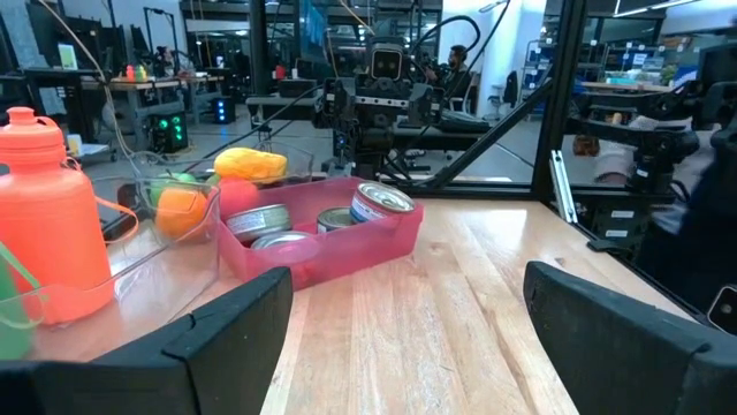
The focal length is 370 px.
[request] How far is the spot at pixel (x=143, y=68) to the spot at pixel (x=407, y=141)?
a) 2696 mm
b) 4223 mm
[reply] b) 4223 mm
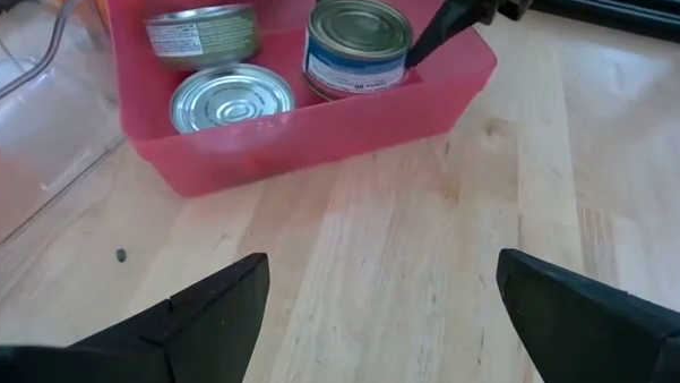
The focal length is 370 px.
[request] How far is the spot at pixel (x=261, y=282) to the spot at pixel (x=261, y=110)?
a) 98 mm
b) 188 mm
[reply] b) 188 mm
